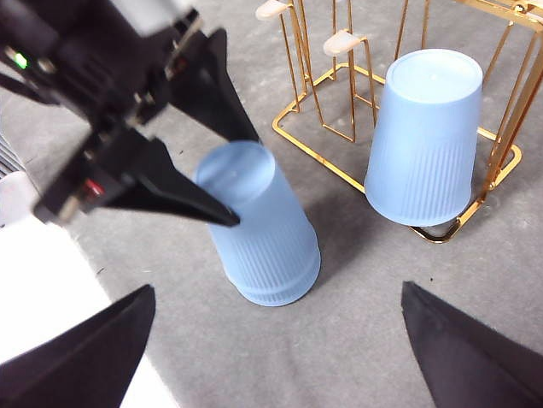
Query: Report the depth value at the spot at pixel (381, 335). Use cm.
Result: approx. 30 centimetres
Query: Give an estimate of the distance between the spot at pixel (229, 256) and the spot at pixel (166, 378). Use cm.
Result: approx. 13 centimetres
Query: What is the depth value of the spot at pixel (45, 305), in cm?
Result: approx. 38 centimetres
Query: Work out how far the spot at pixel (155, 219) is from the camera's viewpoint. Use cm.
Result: approx. 41 centimetres
